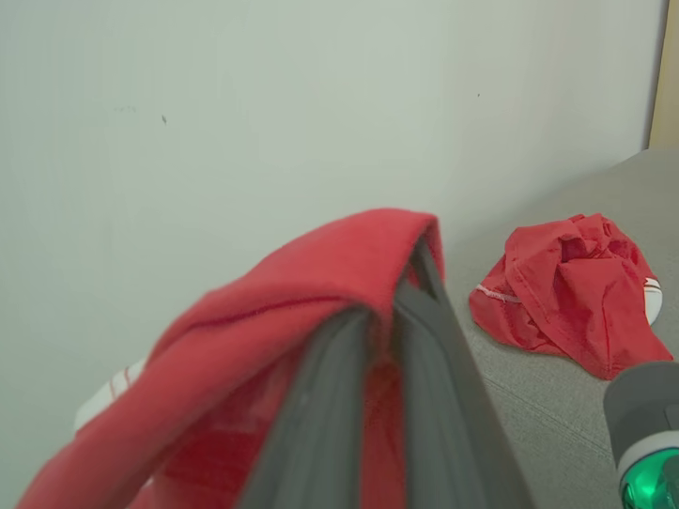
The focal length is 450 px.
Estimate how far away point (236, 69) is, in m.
0.549
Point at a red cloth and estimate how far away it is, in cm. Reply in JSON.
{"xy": [561, 307], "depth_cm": 49.2}
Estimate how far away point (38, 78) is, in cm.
42.1
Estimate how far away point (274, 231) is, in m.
0.641
